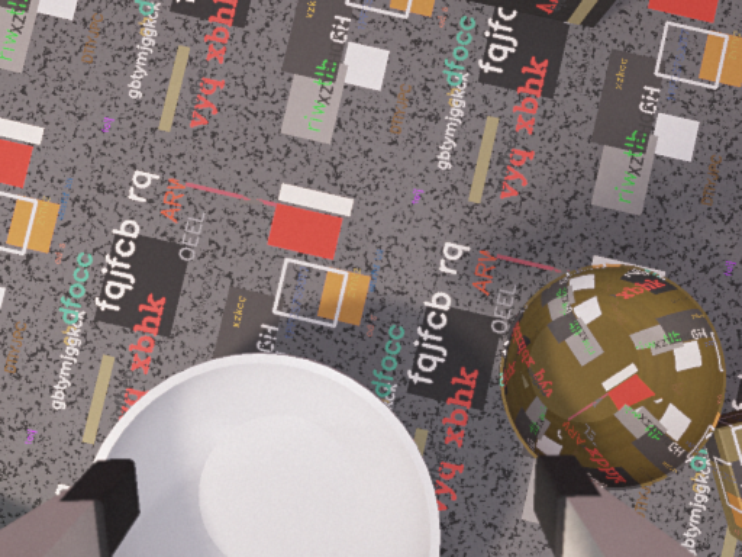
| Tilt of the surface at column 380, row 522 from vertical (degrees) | 51 |
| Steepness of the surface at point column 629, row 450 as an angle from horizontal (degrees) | 56 |
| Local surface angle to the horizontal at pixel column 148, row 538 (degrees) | 49 |
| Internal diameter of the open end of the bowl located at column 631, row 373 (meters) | 0.09 |
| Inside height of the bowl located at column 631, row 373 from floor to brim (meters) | 0.03 |
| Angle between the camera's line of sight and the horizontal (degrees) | 88 |
